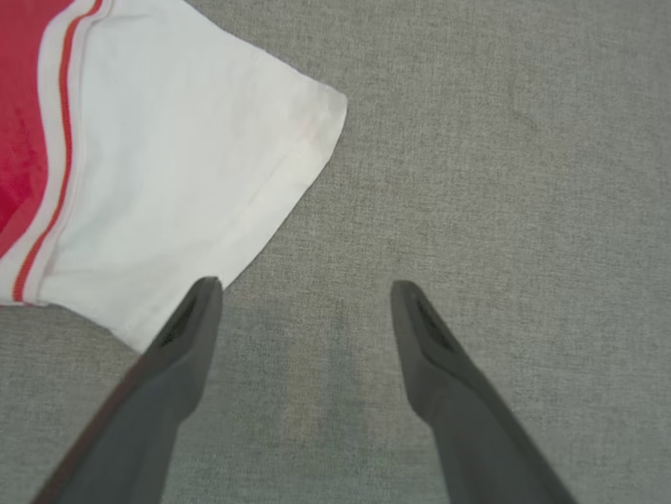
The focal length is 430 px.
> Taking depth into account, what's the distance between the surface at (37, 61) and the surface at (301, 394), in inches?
Close to 6.8in.
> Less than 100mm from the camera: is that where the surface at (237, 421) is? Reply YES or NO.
NO.
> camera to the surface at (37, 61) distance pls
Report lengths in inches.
6.3in, roughly.
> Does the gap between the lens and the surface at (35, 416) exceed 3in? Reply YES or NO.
YES.
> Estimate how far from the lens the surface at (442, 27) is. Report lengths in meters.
Approximately 0.209m.
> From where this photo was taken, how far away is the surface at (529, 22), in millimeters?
About 222mm.
